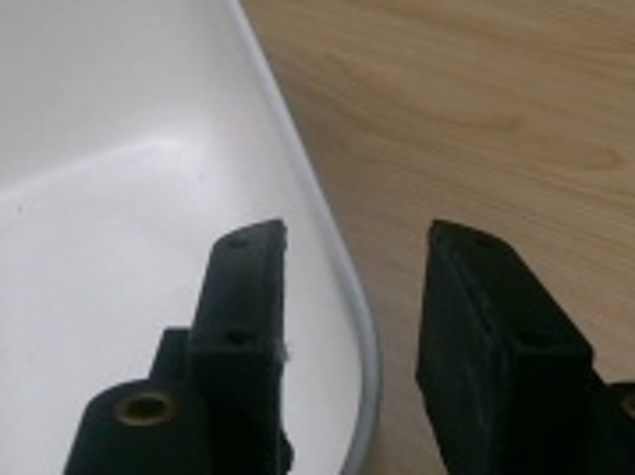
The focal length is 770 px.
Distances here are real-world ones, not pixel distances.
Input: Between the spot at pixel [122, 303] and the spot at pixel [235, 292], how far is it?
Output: The distance is about 19.9 centimeters.
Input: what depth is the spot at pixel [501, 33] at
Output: Estimated at 35.6 centimeters.
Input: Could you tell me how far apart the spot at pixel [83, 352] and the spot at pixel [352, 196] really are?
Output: Around 12.0 centimeters, point to point.
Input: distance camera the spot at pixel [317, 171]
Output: The camera is 32.0 centimeters from the spot at pixel [317, 171].
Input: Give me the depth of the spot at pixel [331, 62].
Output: The camera is 36.2 centimeters from the spot at pixel [331, 62].
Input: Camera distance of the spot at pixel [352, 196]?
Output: Maybe 30.9 centimeters.
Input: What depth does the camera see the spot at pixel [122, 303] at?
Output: Estimated at 27.2 centimeters.
